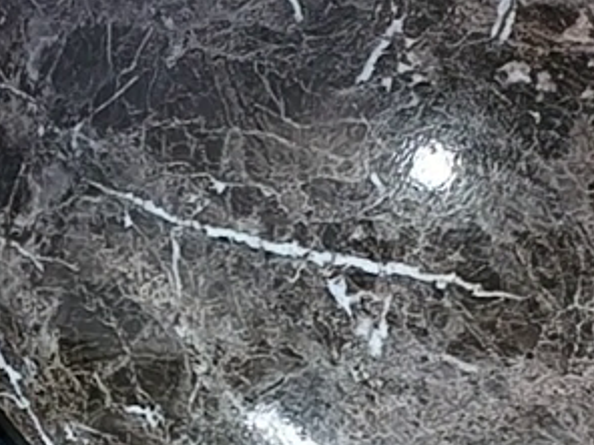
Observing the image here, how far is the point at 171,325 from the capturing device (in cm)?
37.7

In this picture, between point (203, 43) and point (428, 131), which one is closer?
point (428, 131)

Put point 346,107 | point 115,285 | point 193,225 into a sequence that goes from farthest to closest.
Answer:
point 115,285, point 193,225, point 346,107

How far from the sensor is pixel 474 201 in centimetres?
29.8

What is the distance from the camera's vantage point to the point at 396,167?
0.322m

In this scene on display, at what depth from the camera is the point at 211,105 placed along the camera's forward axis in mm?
388

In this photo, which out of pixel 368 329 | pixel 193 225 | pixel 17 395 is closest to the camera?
pixel 368 329

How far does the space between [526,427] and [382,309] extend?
0.279ft

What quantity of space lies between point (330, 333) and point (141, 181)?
0.158 meters

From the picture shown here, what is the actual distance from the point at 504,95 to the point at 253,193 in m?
0.139

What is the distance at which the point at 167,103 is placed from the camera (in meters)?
0.408

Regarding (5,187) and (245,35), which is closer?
(245,35)

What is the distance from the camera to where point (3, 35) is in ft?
1.741

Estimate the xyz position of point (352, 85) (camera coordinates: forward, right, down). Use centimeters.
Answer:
(34.1, 2.9, -6.9)

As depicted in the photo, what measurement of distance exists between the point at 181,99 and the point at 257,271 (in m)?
0.120

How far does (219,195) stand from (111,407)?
0.144m

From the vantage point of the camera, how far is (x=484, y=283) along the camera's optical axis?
0.289 m

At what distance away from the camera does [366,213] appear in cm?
32.6

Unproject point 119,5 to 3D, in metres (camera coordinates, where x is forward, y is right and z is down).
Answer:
(0.450, -0.117, -0.153)

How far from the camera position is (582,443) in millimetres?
253

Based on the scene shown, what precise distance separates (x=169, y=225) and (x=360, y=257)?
0.123 m

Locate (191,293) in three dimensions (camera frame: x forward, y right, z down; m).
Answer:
(0.373, -0.058, 0.039)
